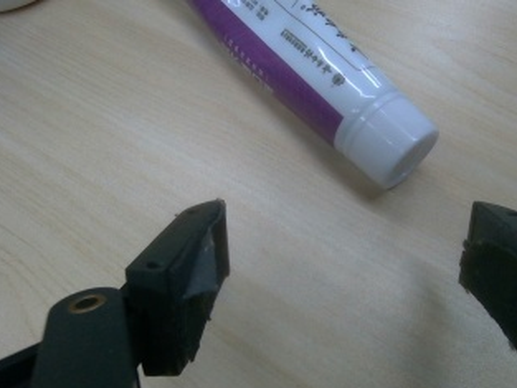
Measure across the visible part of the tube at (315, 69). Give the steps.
True span ~ 3.0 cm
Edges: (285, 101), (345, 40)
Apparent span = sqrt((345 - 285)**2 + (101 - 40)**2) = 86 px
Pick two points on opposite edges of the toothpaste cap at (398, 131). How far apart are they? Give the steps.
True span ~ 2.6 cm
Edges: (364, 170), (418, 110)
Apparent span = sqrt((418 - 364)**2 + (170 - 110)**2) = 81 px
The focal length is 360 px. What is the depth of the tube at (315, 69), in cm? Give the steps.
Distance from the camera = focal length * true span / apparent span = 360 * 3.0 / 86 = 12.6 cm
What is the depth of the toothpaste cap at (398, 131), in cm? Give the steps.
Distance from the camera = focal length * true span / apparent span = 360 * 2.6 / 81 = 11.6 cm
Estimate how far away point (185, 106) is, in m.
0.15
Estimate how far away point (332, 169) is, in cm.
14.0
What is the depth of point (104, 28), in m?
0.17
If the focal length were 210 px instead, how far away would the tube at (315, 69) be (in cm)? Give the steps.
Distance from the camera = focal length * true span / apparent span = 210 * 3.0 / 86 = 7.3 cm
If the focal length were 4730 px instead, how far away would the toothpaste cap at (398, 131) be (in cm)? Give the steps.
Distance from the camera = focal length * true span / apparent span = 4730 * 2.6 / 81 = 151.8 cm
